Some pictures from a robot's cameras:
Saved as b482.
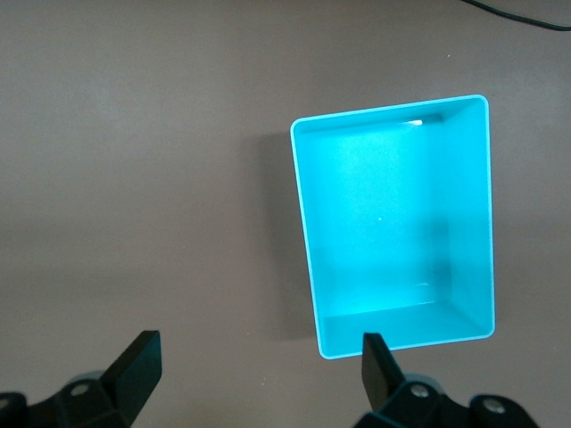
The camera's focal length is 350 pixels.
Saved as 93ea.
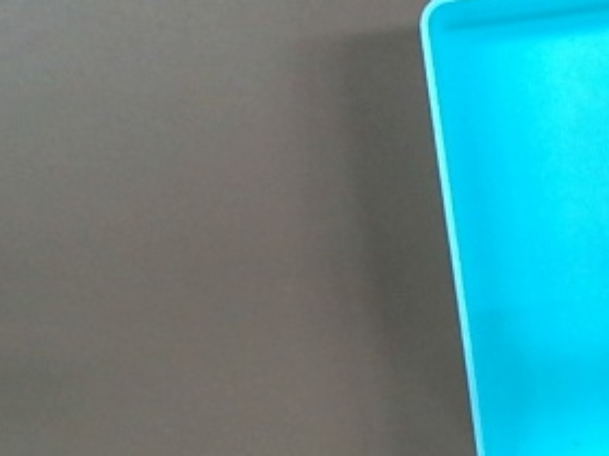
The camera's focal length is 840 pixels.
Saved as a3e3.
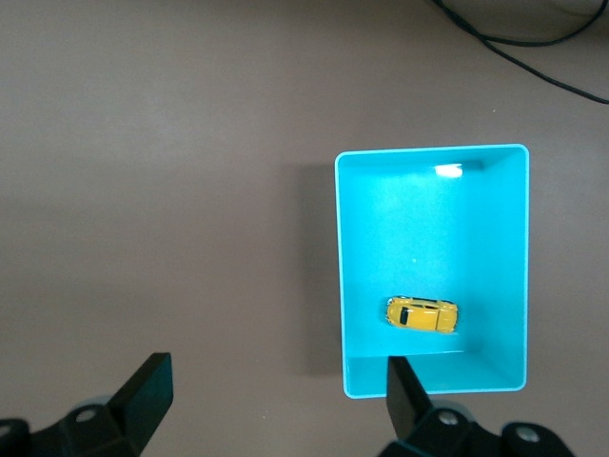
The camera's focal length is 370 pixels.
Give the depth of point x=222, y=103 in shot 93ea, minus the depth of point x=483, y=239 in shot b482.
3.7 inches
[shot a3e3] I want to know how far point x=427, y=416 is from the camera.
roughly 4.2 inches
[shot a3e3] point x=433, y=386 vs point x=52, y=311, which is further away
point x=52, y=311
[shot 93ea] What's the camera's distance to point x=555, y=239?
roughly 20.1 inches
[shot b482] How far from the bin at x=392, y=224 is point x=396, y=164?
roughly 3.6 inches
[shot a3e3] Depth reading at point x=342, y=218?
roughly 21.7 inches
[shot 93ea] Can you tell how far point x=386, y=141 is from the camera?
roughly 20.4 inches
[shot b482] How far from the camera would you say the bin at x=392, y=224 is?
roughly 20.8 inches
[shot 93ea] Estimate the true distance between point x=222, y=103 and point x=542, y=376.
roughly 10.4 inches
